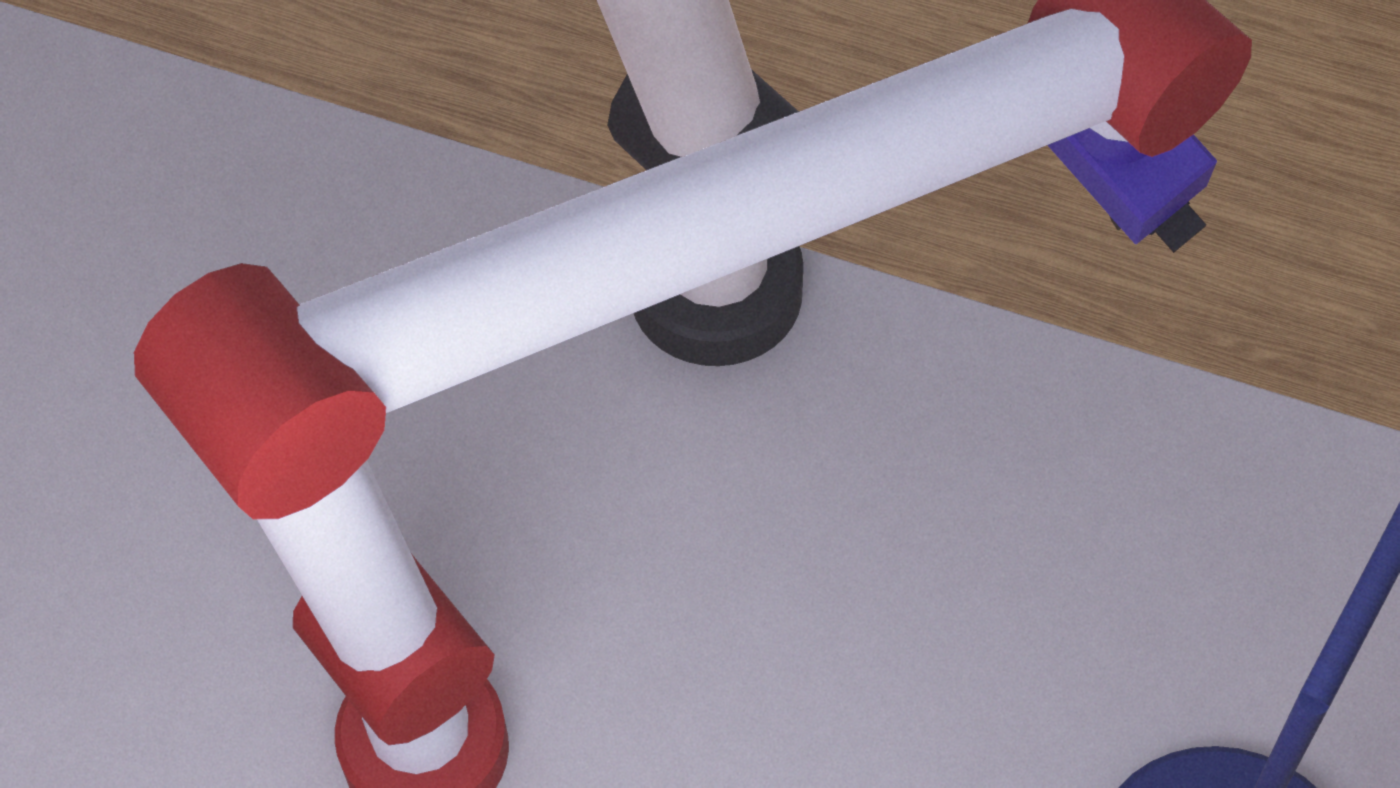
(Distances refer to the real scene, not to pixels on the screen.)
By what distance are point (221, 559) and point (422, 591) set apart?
0.890 ft

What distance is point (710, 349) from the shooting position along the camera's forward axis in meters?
1.378

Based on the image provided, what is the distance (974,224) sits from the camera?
2308 millimetres

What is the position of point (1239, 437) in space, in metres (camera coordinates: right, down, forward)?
(0.302, 0.024, 1.369)

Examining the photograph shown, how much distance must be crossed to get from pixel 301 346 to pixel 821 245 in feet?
4.663

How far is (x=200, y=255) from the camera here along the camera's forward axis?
1441 mm

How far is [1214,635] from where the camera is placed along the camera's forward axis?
4.295 feet

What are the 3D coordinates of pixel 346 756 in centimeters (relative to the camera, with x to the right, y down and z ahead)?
(-18.0, 18.4, 124.5)

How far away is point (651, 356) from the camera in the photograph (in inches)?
55.19

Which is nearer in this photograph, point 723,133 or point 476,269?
point 476,269

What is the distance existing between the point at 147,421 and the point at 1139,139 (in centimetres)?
61.8

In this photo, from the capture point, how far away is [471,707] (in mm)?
1257

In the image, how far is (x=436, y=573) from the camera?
1335mm

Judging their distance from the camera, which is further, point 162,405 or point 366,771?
point 366,771

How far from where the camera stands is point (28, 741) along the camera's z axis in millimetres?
1289

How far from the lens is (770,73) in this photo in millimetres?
2401

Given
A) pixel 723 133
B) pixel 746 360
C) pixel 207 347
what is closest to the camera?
pixel 207 347

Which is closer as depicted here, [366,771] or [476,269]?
[476,269]

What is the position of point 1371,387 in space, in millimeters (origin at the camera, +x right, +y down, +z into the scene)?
(607, -6, 2213)

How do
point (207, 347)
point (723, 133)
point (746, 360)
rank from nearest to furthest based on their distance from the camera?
point (207, 347) → point (723, 133) → point (746, 360)

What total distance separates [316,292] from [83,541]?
0.198 metres

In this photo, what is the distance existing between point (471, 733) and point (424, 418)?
212 mm

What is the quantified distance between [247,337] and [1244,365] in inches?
58.22
